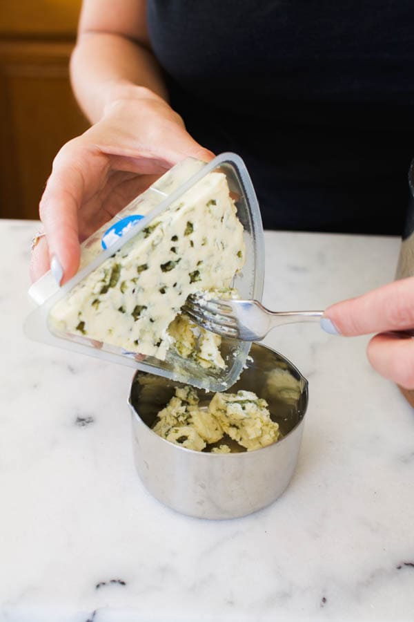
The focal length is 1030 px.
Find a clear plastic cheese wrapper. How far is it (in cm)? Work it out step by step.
Pixel: (161, 277)
Opposite edges: (79, 352), (252, 188)
Apparent size = sqrt((252 - 79)^2 + (352 - 188)^2) = 238 px
Real size ≈ 11.8 cm
Depth = focal length * real size / apparent size = 1030 * 11.8 / 238 = 51.1 cm
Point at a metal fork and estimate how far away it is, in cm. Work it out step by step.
Pixel: (242, 316)
Opposite edges: (183, 309), (318, 321)
Apparent size = sqrt((318 - 183)^2 + (321 - 309)^2) = 136 px
Real size ≈ 7.1 cm
Depth = focal length * real size / apparent size = 1030 * 7.1 / 136 = 53.8 cm
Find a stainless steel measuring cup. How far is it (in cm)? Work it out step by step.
Pixel: (220, 470)
Opposite edges: (141, 477), (306, 410)
Apparent size = sqrt((306 - 141)^2 + (477 - 410)^2) = 178 px
Real size ≈ 9.0 cm
Depth = focal length * real size / apparent size = 1030 * 9.0 / 178 = 52.1 cm
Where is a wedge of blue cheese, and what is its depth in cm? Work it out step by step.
Pixel: (161, 277)
Opposite edges: (92, 339), (235, 208)
Apparent size = sqrt((235 - 92)^2 + (339 - 208)^2) = 194 px
Real size ≈ 9.5 cm
Depth = focal length * real size / apparent size = 1030 * 9.5 / 194 = 50.4 cm
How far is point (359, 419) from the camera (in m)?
0.601
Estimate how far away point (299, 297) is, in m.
0.696
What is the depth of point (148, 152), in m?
0.593
